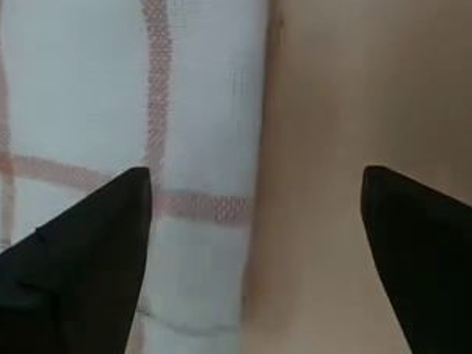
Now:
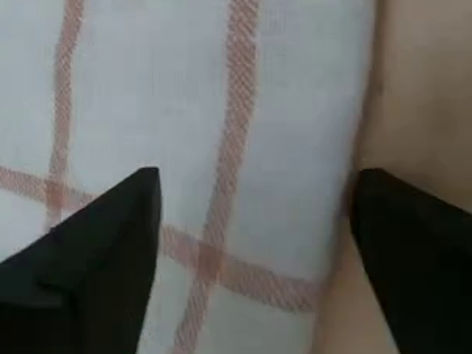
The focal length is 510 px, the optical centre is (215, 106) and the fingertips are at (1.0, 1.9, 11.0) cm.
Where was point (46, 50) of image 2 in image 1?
out of view
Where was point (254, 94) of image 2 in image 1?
[171, 43]
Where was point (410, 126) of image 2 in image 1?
[311, 60]
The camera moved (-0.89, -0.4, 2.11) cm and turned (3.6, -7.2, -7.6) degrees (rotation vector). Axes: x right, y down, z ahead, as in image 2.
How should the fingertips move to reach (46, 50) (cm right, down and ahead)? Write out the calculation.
Same point in image 1: out of view, so can't triangulate
Estimated depth ≈ 15.3 cm
Right of the camera = (x - centre x) × depth / focal length = (46 - 215) × 15.3 / 510 = -5.1 cm
Down from the camera = (y - centre y) × depth / focal length = (50 - 106) × 15.3 / 510 = -1.7 cm
From the fingertips = (right, down, depth) - fingertips = (-5.1, -1.7, 15.3) - (1.0, 1.9, 11.0) = (-6.1, -3.6, 4.3) cm
If I closed now, would that point be between the fingertips? no
